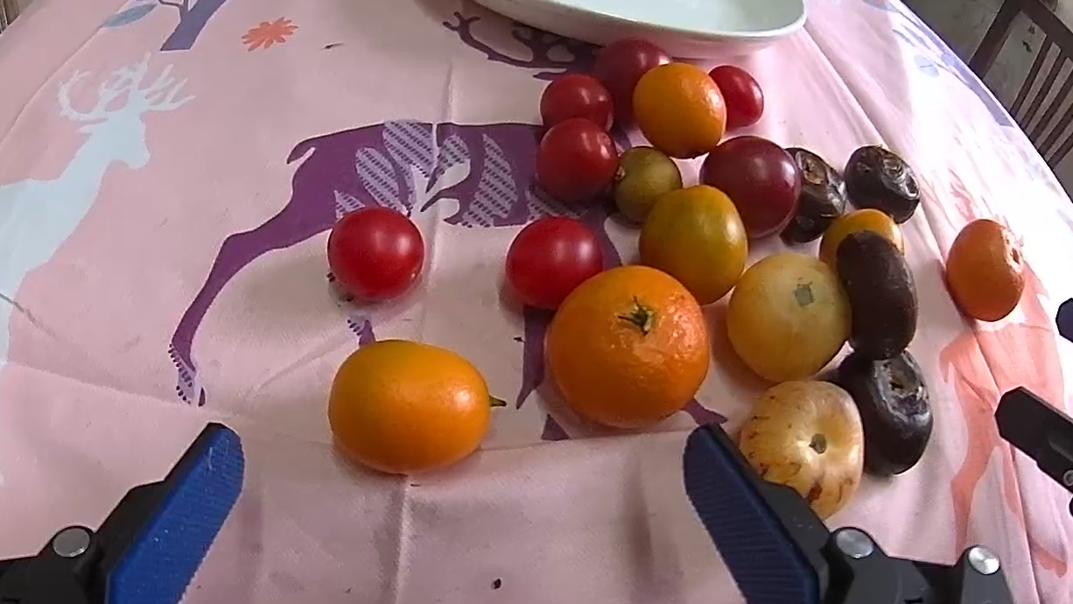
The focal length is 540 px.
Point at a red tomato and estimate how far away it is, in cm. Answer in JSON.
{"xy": [374, 246], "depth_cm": 15.7}
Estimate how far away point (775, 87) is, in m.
0.25
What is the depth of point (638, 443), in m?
0.14
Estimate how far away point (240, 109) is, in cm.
22.8
